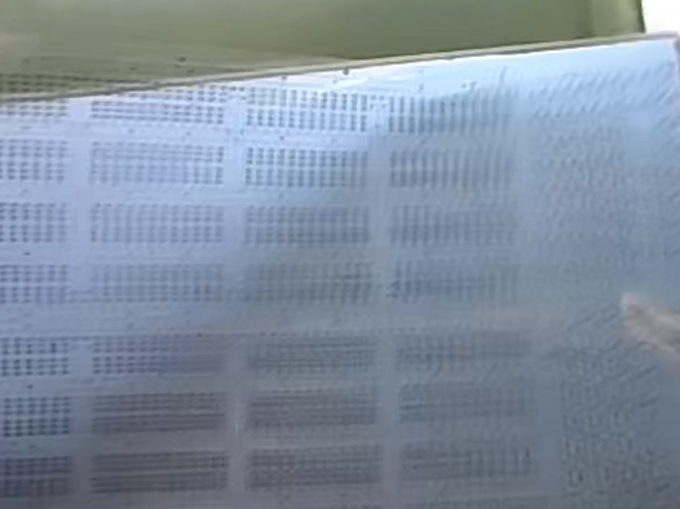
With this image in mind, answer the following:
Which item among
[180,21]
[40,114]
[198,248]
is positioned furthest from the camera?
[180,21]

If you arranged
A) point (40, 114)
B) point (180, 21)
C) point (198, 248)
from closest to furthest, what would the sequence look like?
point (40, 114), point (198, 248), point (180, 21)

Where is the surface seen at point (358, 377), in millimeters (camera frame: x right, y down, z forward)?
(10, 73, 483)

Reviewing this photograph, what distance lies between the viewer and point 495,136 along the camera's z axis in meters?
0.520

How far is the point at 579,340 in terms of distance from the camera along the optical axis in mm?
478

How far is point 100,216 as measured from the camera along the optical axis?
1.542 feet

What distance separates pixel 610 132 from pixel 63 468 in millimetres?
370

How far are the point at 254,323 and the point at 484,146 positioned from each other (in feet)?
0.577

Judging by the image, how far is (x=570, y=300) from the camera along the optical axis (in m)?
0.486

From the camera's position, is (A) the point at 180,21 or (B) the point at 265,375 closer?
(B) the point at 265,375

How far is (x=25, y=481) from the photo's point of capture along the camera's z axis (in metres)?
0.452

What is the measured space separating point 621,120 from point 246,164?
219 mm

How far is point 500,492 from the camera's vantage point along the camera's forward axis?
450 millimetres

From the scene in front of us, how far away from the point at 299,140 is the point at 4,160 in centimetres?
16.6

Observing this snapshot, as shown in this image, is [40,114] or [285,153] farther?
[285,153]

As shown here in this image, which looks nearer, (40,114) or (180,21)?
(40,114)

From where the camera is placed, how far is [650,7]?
564 mm

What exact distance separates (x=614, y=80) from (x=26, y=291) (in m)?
0.360

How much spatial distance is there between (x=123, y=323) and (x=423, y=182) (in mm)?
198

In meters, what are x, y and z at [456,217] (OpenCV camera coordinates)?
(0.070, -0.020, 0.511)

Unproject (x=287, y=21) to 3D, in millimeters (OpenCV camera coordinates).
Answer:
(-35, -150, 559)

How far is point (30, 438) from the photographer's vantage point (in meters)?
0.456

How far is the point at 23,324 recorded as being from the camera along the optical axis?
0.458 m
